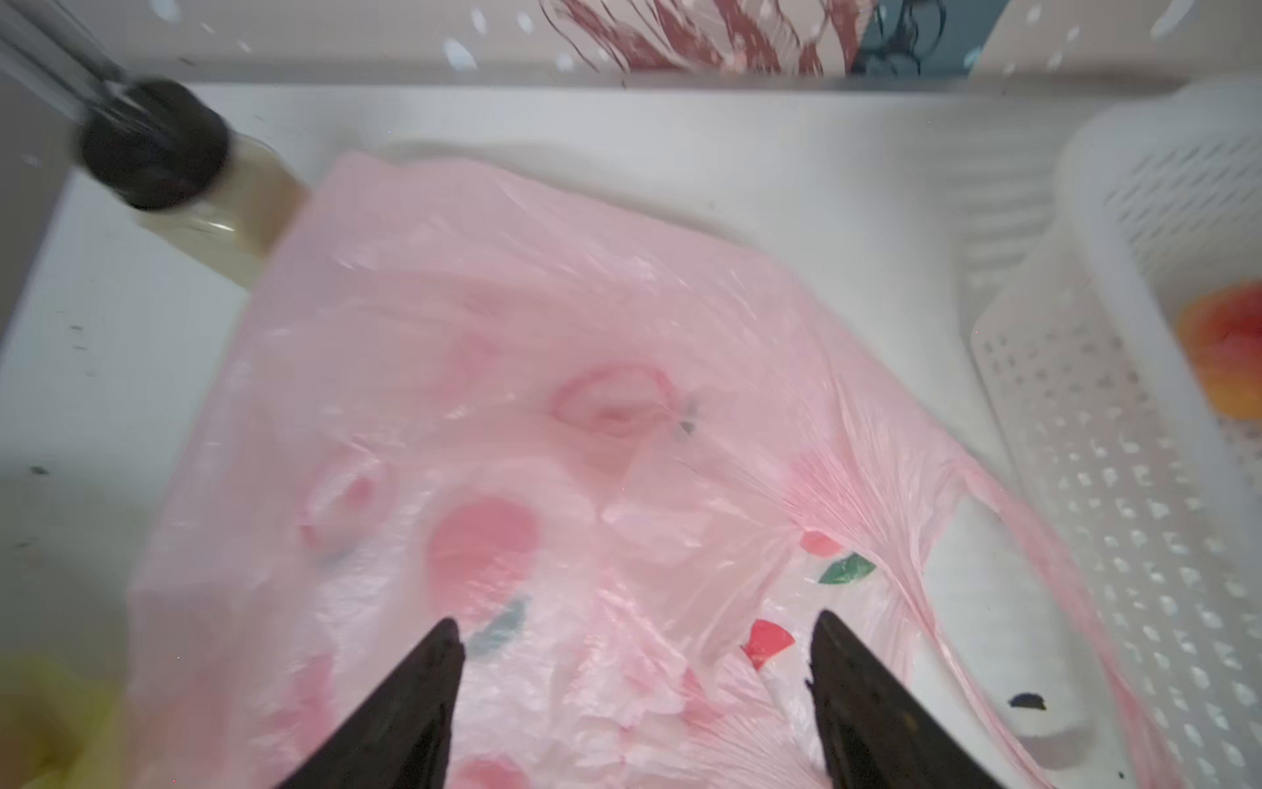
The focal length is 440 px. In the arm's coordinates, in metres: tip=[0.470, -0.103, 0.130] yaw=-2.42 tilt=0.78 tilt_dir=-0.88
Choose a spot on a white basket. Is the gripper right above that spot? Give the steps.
White basket: at (1128, 458)
Where the gripper would land: (619, 581)
Offset right in the image ≈ 0.179 m
Offset up in the image ≈ 0.044 m
Image right, in the arm's axes = (cos(yaw), sin(yaw)) = (cos(-2.42), sin(-2.42)) = (-0.751, -0.661)
Image up, in the arm's axes = (-sin(yaw), cos(yaw)) = (0.661, -0.751)
Move = offset right · image right + offset up · image up = 0.179 · (-0.751, -0.661) + 0.044 · (0.661, -0.751) = (-0.105, -0.151) m
New position = tip + move = (0.470, -0.103) + (-0.105, -0.151) = (0.365, -0.254) m
Length of the move = √((-0.105)² + (-0.151)²) = 0.184 m
Lined up (within 0.02 m)? 0.184 ≥ 0.02, so no
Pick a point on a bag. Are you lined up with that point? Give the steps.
Bag: at (545, 423)
Where the gripper would land: (619, 581)
Offset right in the image ≈ -0.039 m
Offset up in the image ≈ 0.073 m
Image right, in the arm's axes = (cos(yaw), sin(yaw)) = (cos(-2.42), sin(-2.42)) = (-0.751, -0.661)
Image up, in the arm's axes = (-sin(yaw), cos(yaw)) = (0.661, -0.751)
Move = offset right · image right + offset up · image up = -0.039 · (-0.751, -0.661) + 0.073 · (0.661, -0.751) = (0.078, -0.029) m
New position = tip + move = (0.470, -0.103) + (0.078, -0.029) = (0.548, -0.132) m
Length of the move = √(0.078² + (-0.029)²) = 0.083 m
Lined up (within 0.02 m)? 0.083 ≥ 0.02, so no
